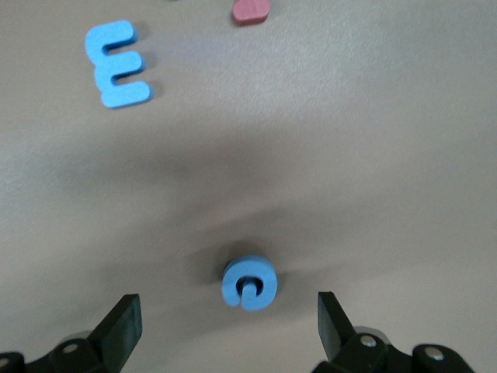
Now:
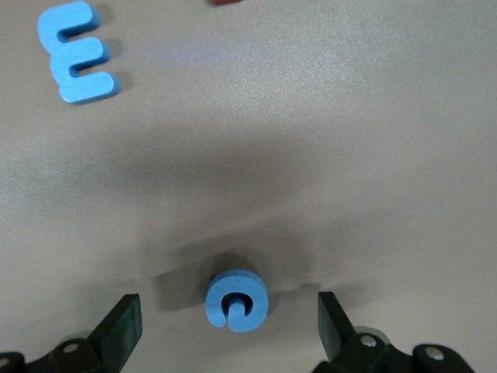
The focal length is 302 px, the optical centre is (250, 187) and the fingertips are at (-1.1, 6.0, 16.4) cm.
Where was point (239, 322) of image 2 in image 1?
[251, 301]
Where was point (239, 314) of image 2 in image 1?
[251, 294]
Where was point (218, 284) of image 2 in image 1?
[233, 268]
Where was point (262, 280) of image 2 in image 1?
[271, 265]
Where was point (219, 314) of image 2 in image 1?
[233, 294]
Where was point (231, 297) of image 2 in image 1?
[244, 279]
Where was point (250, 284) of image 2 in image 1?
[261, 267]
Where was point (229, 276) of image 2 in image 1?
[242, 261]
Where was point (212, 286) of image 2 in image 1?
[228, 270]
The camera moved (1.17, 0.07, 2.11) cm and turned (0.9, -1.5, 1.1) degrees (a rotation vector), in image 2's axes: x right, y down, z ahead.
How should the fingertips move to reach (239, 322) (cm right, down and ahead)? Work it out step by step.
Match in image 1: (251, 301)
Lens distortion: small
Corrected for the turn = (251, 301) rotated by (-0.9, 1.5, -1.1) degrees = (261, 306)
Disparity in x = 261 - 239 = 22 px
Pixels from centre = 261 - 250 = 11 px
Depth = (focal length * move right - pixels from centre * move ahead) / disparity = (302 * 1.17 - 11 * 2.11) / 22 = (353.34 - 23.21) / 22 = 330.13 / 22 = 15.0 cm
Right of the camera = (x - centre x) * depth / focal length = (239 - 250) * 15.0 / 302 = -0.5 cm
Down from the camera = (y - centre y) * depth / focal length = (322 - 187) * 15.0 / 302 = 6.7 cm
Offset = (right, down, depth) - fingertips = (-0.5, 6.7, 15.0) - (-1.1, 6.0, 16.4) = (0.6, 0.7, -1.4) cm
If I closed now, would that point be between the fingertips? yes
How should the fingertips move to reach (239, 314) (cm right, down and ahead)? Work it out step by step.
Match in image 1: (251, 294)
Lens distortion: small
Corrected for the turn = (251, 294) rotated by (-0.9, 1.5, -1.1) degrees = (261, 299)
Disparity in x = 261 - 239 = 22 px
Pixels from centre = 261 - 250 = 11 px
Depth = (focal length * move right - pixels from centre * move ahead) / disparity = (302 * 1.17 - 11 * 2.11) / 22 = (353.34 - 23.21) / 22 = 330.13 / 22 = 15.0 cm
Right of the camera = (x - centre x) * depth / focal length = (239 - 250) * 15.0 / 302 = -0.5 cm
Down from the camera = (y - centre y) * depth / focal length = (314 - 187) * 15.0 / 302 = 6.3 cm
Offset = (right, down, depth) - fingertips = (-0.5, 6.3, 15.0) - (-1.1, 6.0, 16.4) = (0.6, 0.3, -1.4) cm
If I closed now, would that point be between the fingertips? yes
